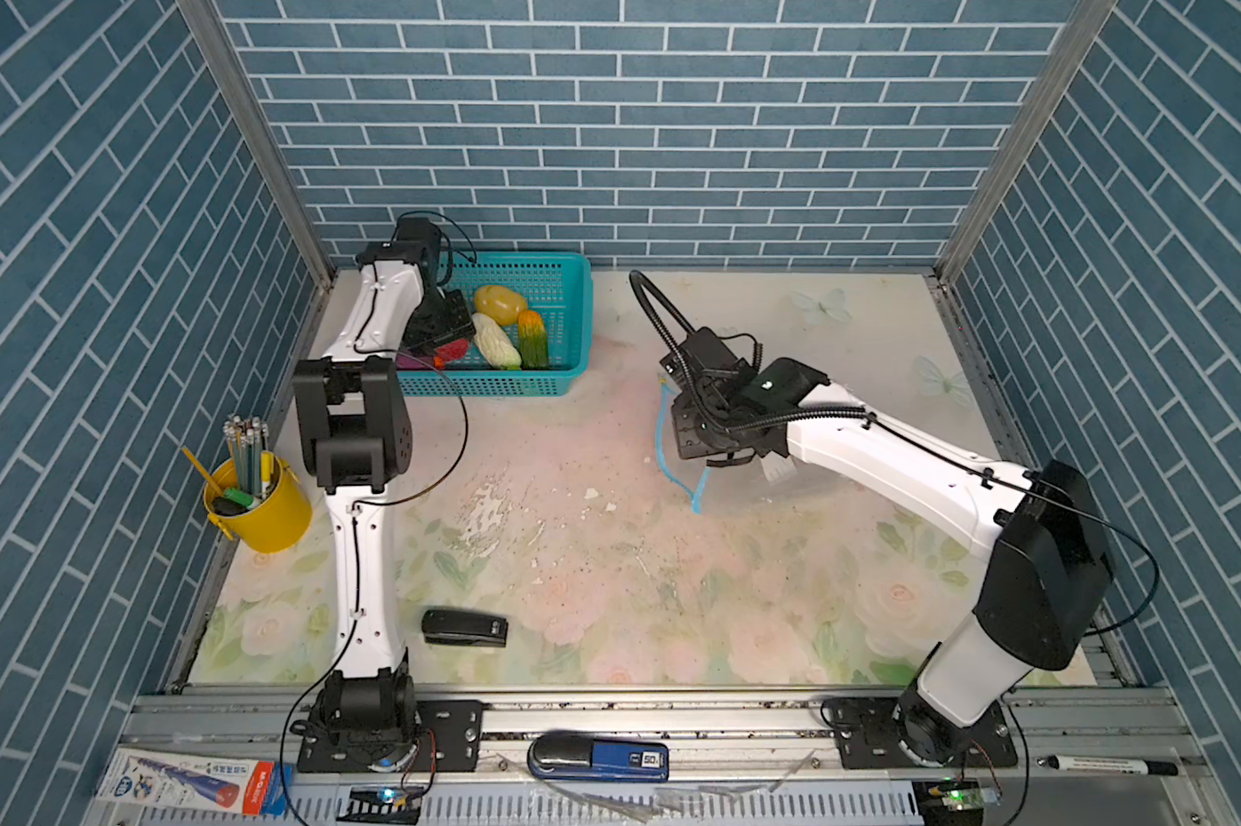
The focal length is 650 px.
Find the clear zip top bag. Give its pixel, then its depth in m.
(711, 484), 0.811 m
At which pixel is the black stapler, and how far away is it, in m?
(442, 626), 0.799 m
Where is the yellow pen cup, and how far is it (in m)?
(281, 521), 0.823 m
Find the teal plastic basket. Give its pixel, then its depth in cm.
(559, 286), 114.4 cm
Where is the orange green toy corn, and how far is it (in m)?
(531, 333), 1.080 m
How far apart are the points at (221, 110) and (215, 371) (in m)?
0.38
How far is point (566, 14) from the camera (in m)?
0.90
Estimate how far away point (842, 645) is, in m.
0.82
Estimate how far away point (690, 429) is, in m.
0.76
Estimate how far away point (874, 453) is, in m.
0.53
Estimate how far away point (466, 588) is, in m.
0.86
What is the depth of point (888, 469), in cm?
51.9
